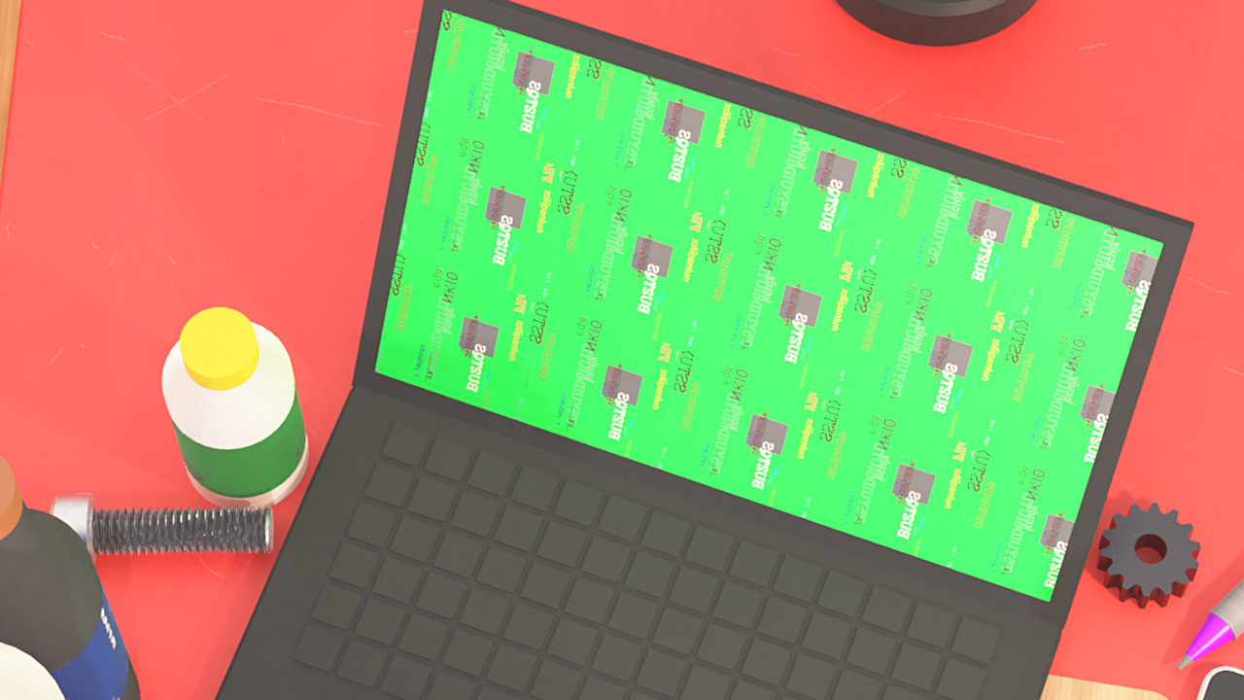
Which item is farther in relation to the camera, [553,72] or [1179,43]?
[1179,43]

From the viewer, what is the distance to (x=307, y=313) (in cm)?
160.7

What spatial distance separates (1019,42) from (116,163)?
39.6 cm

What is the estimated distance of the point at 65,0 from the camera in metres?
1.670

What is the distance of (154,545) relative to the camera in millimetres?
1547

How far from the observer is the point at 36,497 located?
1574mm

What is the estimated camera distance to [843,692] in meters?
1.520

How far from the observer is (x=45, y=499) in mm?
1574

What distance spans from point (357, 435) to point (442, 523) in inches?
2.10

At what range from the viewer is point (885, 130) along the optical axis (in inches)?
57.06

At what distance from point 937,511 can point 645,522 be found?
12.0 cm

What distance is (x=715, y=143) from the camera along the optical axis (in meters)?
1.473

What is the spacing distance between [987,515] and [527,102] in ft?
0.810

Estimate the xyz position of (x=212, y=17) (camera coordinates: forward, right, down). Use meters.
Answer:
(1.666, -0.180, -0.146)

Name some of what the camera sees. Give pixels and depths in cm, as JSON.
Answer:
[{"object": "gear", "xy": [1140, 573], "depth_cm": 153.9}, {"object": "bottle", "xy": [235, 410], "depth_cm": 149.2}]

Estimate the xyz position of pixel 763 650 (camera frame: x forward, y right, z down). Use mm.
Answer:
(1528, 57, 121)

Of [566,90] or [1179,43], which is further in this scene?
[1179,43]
